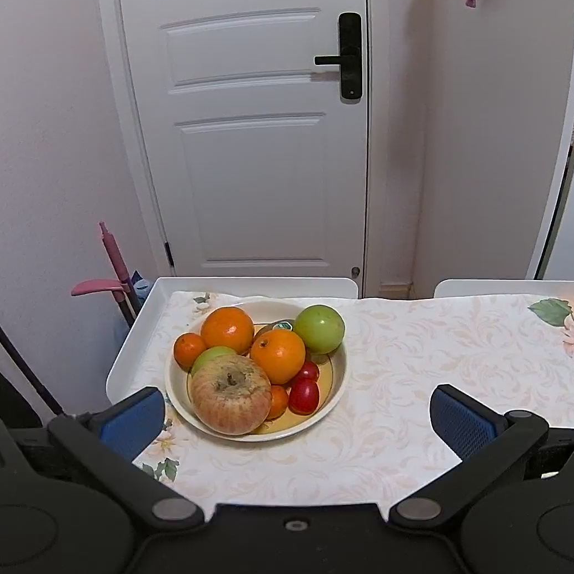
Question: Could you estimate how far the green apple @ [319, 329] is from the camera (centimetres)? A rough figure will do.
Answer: 42 centimetres.

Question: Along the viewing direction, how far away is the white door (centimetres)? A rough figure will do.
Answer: 120 centimetres.

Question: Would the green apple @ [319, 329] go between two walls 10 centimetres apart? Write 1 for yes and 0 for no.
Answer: 1

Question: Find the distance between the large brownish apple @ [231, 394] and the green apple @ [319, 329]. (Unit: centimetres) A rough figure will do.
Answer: 13 centimetres.

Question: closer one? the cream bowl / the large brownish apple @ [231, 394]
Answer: The large brownish apple.

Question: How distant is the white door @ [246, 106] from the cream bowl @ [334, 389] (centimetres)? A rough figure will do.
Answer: 107 centimetres.

